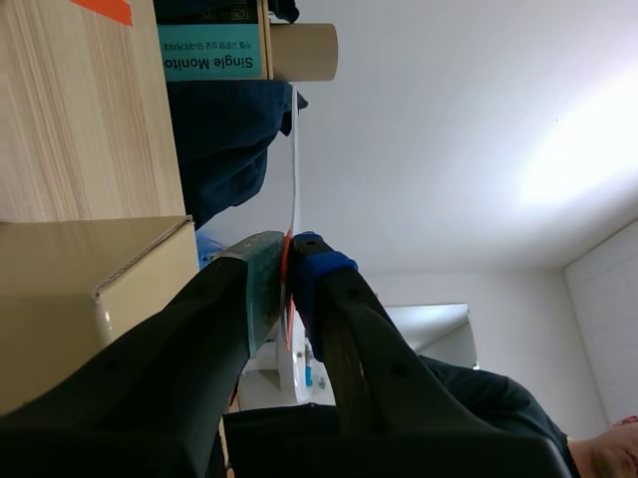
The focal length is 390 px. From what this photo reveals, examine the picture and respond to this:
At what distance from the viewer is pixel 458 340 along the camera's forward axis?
98.12 inches

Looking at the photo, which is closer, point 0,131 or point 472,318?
point 0,131

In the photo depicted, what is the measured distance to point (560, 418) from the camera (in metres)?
2.107

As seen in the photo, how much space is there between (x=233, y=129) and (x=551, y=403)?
2384 mm

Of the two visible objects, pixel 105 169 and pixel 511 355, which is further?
pixel 511 355

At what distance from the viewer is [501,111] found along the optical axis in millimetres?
1199

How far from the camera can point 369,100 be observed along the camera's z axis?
1170 mm

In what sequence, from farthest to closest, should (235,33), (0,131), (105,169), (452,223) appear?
(452,223) → (235,33) → (105,169) → (0,131)

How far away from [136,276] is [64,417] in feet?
0.348

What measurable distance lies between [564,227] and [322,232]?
1172 millimetres

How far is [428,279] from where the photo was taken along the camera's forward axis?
2452 mm

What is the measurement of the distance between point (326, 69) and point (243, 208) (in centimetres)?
124.6

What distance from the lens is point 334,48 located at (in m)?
0.534

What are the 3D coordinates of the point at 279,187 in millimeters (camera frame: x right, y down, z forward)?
(-185, -199, 1589)

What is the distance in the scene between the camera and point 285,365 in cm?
204.7

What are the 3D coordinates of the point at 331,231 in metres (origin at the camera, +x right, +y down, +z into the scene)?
(0.031, -0.025, 1.942)

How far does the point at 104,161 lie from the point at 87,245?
0.165 metres

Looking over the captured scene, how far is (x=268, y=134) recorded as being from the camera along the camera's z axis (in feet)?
1.789

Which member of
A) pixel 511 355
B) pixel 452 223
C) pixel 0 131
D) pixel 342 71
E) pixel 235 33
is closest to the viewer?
pixel 0 131

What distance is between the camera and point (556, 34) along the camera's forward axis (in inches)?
38.12

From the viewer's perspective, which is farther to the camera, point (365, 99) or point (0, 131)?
point (365, 99)

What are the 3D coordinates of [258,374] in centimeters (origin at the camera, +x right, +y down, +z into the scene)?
(-38.6, 80.4, 225.9)

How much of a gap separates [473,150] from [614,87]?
16.83 inches
